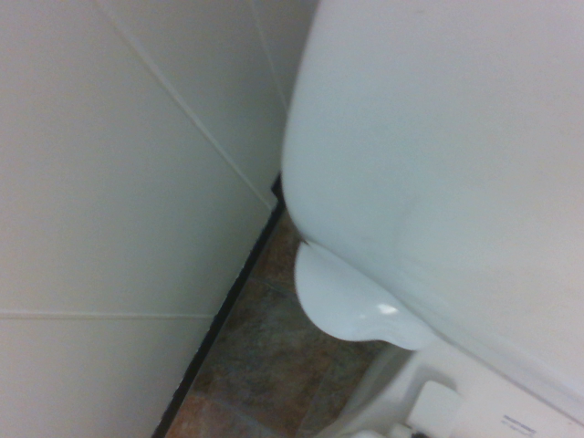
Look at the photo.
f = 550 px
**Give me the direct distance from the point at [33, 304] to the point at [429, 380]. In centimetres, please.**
32.6 centimeters

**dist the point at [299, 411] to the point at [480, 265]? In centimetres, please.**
67.0 centimeters

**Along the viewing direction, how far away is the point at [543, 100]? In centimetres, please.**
17.7 centimeters

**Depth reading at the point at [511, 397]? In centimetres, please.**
47.9 centimeters

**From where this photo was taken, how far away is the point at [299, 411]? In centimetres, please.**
80.0 centimeters

